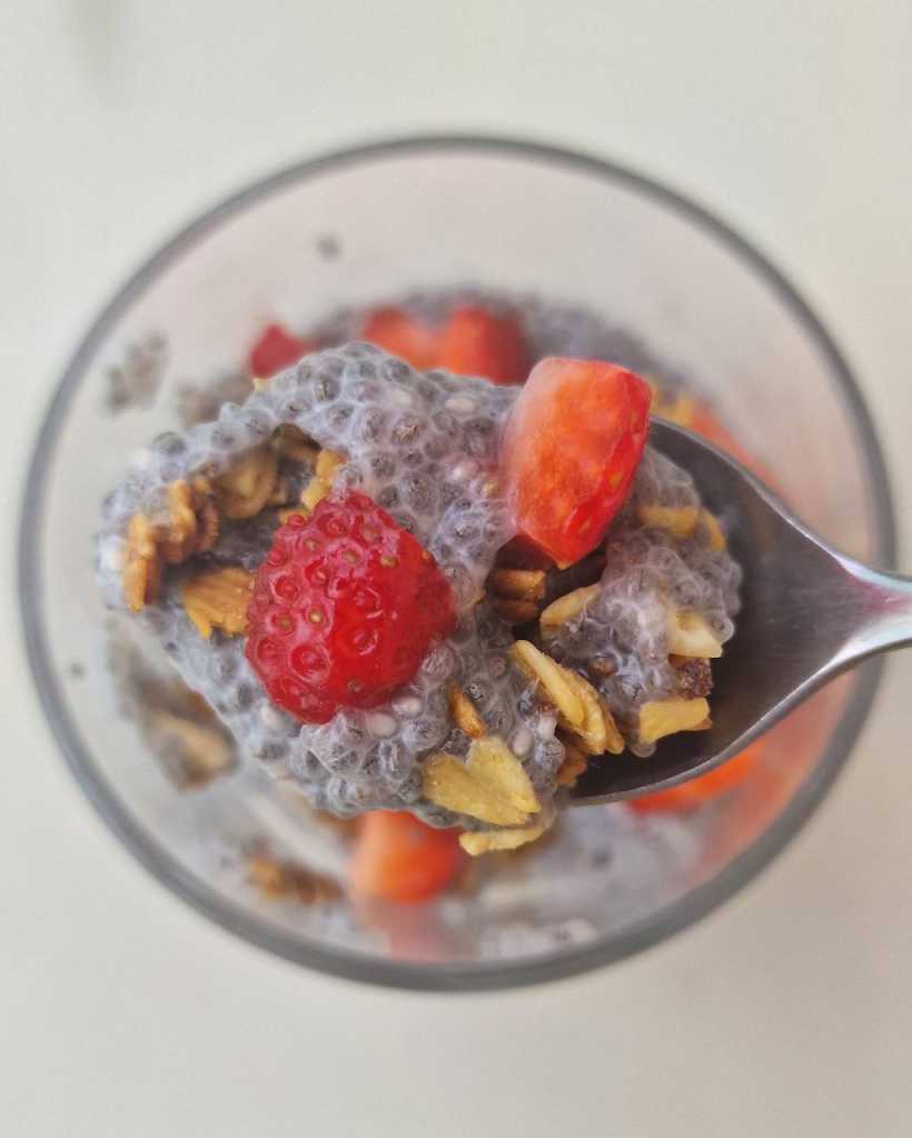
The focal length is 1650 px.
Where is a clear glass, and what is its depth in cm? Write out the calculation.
Pixel: (369, 262)
Opposite edges: (383, 979), (498, 146)
Size in the image = √((498 - 383)² + (979 - 146)²) = 841 px
Physical size ≈ 8.0 cm
Depth = focal length × physical size / size in the image = 1650 × 8.0 / 841 = 15.7 cm
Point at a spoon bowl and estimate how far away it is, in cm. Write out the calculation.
Pixel: (771, 625)
Opposite edges: (672, 786), (809, 529)
Size in the image = √((809 - 672)² + (786 - 529)²) = 291 px
Physical size ≈ 2.3 cm
Depth = focal length × physical size / size in the image = 1650 × 2.3 / 291 = 13.0 cm
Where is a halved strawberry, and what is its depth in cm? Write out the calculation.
Pixel: (574, 452)
Opposite edges: (548, 555), (594, 361)
Size in the image = √((594 - 548)² + (555 - 361)²) = 199 px
Physical size ≈ 1.4 cm
Depth = focal length × physical size / size in the image = 1650 × 1.4 / 199 = 11.6 cm
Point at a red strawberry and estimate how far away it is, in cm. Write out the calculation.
Pixel: (344, 610)
Opposite edges: (291, 712), (389, 517)
Size in the image = √((389 - 291)² + (712 - 517)²) = 218 px
Physical size ≈ 1.5 cm
Depth = focal length × physical size / size in the image = 1650 × 1.5 / 218 = 11.4 cm
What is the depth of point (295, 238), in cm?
15.9
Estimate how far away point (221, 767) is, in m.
0.158
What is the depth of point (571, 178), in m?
0.156
